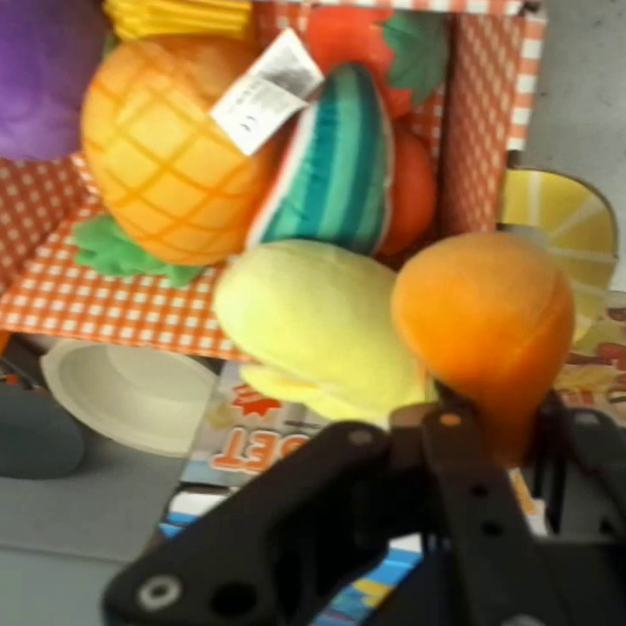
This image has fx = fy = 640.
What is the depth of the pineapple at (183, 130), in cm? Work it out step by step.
Real size ≈ 9.0 cm
Edges: (179, 35), (191, 265)
Size in the image = √((191 − 179)² + (265 − 35)²) = 230 px
Depth = focal length × real size ÷ size in the image = 640 × 9.0 ÷ 230 = 25.0 cm
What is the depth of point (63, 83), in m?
0.25
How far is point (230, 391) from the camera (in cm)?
32.0
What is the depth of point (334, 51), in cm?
23.4
